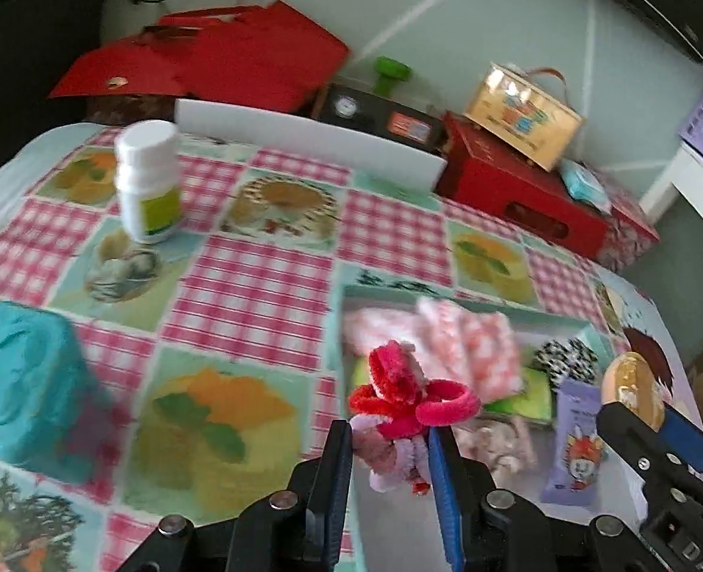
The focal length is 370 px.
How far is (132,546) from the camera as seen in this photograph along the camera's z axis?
0.458 ft

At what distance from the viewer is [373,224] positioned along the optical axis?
385mm

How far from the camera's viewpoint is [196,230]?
1.043ft

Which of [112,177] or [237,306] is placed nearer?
[237,306]

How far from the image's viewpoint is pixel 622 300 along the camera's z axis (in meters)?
0.45

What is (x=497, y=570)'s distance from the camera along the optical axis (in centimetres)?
5.2

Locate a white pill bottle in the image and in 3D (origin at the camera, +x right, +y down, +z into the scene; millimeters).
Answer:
(147, 182), at (-159, -85, 247)

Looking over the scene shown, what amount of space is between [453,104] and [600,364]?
23.86 inches

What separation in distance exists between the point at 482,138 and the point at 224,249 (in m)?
0.52

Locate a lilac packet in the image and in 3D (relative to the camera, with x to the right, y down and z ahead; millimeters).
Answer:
(576, 447), at (169, 117, 217)

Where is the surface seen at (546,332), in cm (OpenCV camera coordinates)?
(20.1, 4.4, 33.9)

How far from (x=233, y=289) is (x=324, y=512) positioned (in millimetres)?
236

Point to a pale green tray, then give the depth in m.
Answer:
(381, 553), 0.171 m

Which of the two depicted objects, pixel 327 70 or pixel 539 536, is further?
pixel 327 70

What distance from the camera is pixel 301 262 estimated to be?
0.32 m

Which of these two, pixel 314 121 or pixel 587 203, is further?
pixel 587 203

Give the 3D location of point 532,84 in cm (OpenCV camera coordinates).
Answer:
(30.7, -37.4, 52.6)

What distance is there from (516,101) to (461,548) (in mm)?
694

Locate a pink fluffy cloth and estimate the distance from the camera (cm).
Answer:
(464,345), 23.0 cm

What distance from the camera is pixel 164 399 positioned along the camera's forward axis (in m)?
0.21

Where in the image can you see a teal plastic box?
(18, 387)

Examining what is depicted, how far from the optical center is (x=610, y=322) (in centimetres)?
40.7
